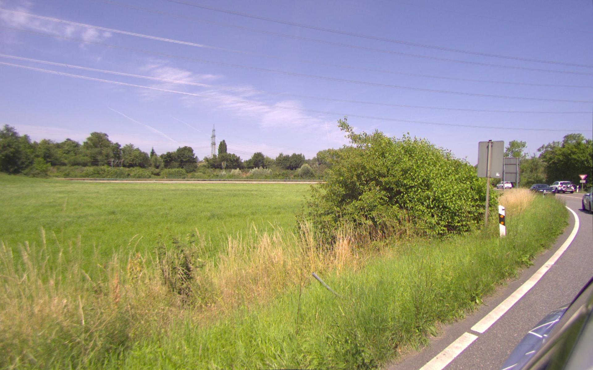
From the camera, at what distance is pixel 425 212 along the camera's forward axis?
8.95m

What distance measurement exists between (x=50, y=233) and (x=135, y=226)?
11.9ft

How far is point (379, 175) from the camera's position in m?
8.64

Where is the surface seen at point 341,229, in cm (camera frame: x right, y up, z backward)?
(130, -123, -814)

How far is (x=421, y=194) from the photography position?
8.92 m

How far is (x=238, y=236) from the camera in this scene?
14.1m

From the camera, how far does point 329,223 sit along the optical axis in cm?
909

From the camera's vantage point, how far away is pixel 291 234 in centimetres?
1586

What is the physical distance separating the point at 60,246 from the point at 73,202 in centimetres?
1752

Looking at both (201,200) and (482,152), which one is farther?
(201,200)

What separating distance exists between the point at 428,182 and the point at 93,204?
26.0 m

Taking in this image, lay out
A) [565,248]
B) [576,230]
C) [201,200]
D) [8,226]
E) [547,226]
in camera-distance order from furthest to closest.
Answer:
1. [201,200]
2. [8,226]
3. [576,230]
4. [547,226]
5. [565,248]

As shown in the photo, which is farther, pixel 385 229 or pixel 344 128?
pixel 344 128

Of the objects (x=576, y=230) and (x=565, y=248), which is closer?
(x=565, y=248)

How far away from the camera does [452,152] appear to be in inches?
464

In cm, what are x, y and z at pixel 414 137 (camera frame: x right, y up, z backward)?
(427, 148, -1076)

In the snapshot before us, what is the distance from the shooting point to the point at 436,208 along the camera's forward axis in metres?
9.47

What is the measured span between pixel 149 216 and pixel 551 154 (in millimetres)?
62715

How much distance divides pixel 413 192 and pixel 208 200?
26.9 meters

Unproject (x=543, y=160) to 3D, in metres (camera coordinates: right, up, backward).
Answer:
(49.83, 3.97, -60.87)

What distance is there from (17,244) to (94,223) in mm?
4881

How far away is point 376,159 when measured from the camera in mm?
9015

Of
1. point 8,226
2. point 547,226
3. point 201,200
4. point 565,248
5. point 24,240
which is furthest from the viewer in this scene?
point 201,200
